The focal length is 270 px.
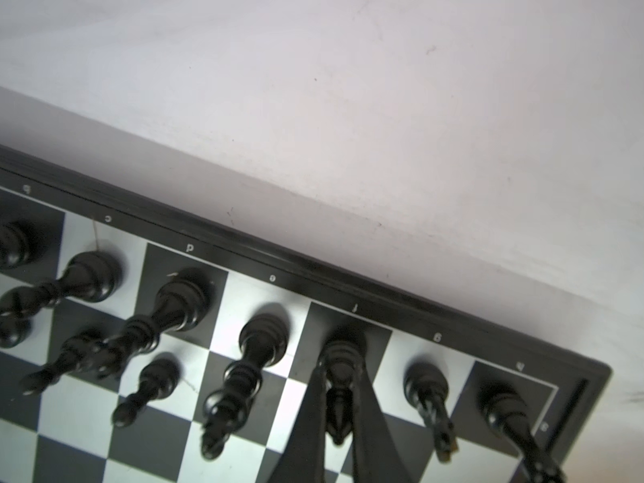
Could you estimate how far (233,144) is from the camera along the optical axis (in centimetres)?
12.3

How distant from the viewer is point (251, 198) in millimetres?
127

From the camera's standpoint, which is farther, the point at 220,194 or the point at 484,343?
the point at 220,194

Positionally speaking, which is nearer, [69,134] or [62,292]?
[62,292]

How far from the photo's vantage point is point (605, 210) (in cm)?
11.1

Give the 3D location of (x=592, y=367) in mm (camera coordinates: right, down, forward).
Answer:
(108, 47, 104)

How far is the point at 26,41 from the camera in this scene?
0.409ft

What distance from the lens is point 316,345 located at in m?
0.12

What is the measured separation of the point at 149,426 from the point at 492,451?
15.5cm

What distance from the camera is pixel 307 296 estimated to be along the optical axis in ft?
0.37

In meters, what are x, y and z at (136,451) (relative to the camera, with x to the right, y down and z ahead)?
(-0.088, 0.094, 0.139)

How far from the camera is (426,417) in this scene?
9.9 centimetres

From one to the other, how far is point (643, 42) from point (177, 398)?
24.0 cm

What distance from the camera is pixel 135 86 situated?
0.12m

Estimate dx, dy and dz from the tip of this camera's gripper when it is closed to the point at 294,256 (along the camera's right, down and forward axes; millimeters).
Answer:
(-15, -41, 11)

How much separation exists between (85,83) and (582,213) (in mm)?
229

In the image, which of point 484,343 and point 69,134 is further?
point 69,134

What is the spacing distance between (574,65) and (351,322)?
134mm

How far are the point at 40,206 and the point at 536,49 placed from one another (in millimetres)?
212

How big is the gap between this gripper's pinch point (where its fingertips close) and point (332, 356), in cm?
0.9

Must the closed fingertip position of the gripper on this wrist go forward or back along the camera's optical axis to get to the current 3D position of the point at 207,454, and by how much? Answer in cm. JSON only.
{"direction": "back", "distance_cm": 2.5}

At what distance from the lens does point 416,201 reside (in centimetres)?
11.9

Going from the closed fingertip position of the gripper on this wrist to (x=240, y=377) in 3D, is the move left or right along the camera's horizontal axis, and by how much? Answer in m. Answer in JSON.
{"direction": "left", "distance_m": 0.029}

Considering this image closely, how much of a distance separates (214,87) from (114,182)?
0.07 m

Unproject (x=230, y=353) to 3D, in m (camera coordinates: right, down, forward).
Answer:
(-0.039, 0.045, 0.121)
